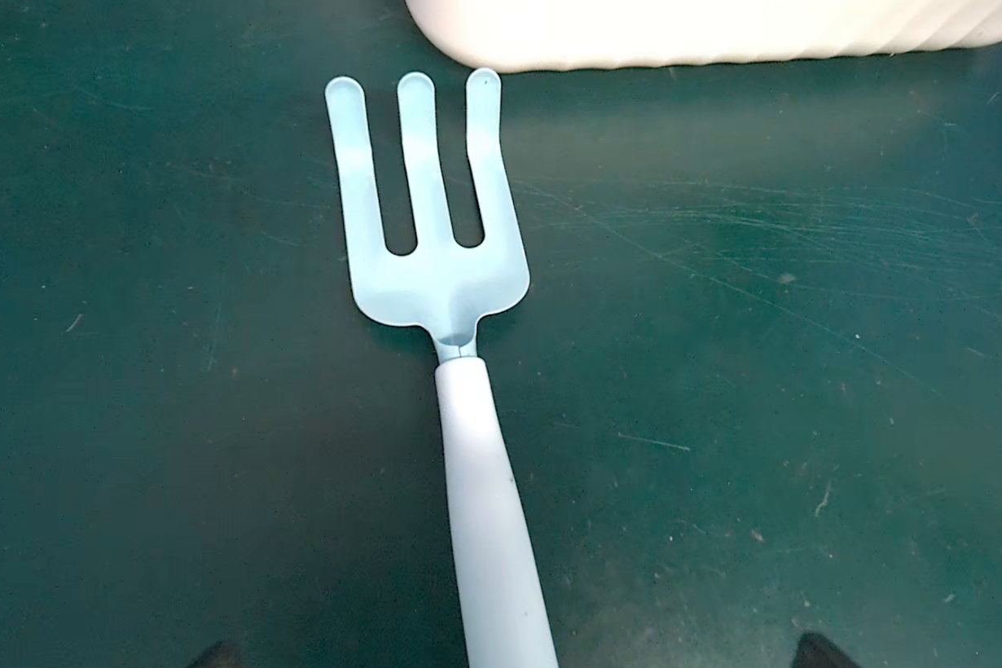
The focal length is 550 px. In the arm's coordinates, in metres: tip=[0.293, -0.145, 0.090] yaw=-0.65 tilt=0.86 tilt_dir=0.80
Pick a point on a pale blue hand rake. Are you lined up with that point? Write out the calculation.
Pale blue hand rake: pixel (475, 483)
Going straight down, the gripper lands at: (490, 606)
Gap right in the picture ≈ -0.004 m
Gap up in the picture ≈ 0.031 m
Picture right, in the arm's axes = (cos(yaw), sin(yaw)) = (cos(-0.65), sin(-0.65)) = (0.796, -0.605)
Picture up, in the arm's axes = (-sin(yaw), cos(yaw)) = (0.605, 0.796)
Move = gap right × picture right + gap up × picture up = -0.004 × (0.796, -0.605) + 0.031 × (0.605, 0.796) = (0.016, 0.027) m
New position = tip + move = (0.293, -0.145) + (0.016, 0.027) = (0.309, -0.118) m
Distance to move = √(0.016² + 0.027²) = 0.031 m
Lined up (within 0.02 m)? 0.031 ≥ 0.02, so no
